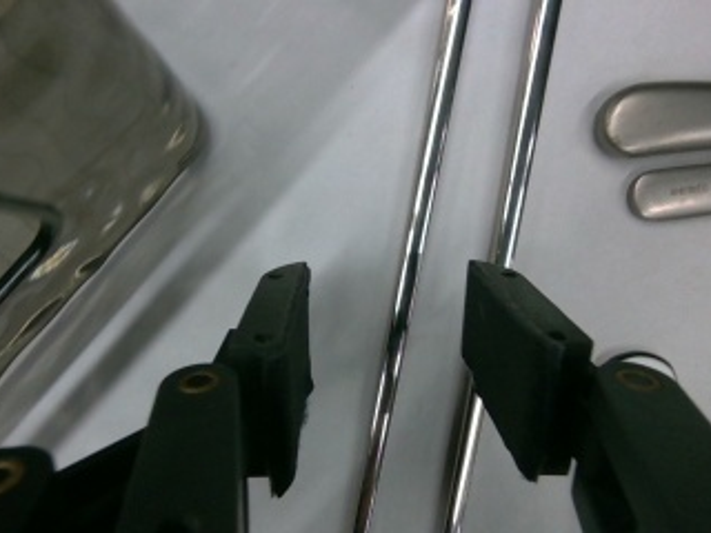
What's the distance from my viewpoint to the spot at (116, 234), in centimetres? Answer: Around 11 centimetres
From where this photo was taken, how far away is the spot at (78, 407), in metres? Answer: Around 0.12 metres
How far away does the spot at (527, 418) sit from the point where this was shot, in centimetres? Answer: Around 7 centimetres
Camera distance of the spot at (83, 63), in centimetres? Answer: Around 6 centimetres
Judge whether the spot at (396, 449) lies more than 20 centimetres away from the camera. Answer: No
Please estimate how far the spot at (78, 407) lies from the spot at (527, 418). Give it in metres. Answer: Around 0.11 metres
